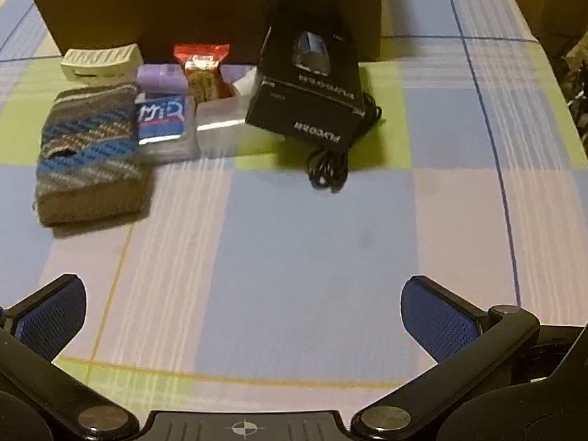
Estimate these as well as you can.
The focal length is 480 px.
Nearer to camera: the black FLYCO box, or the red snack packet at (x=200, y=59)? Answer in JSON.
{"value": "black FLYCO box"}
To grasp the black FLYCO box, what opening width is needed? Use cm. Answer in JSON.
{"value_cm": 8.2}
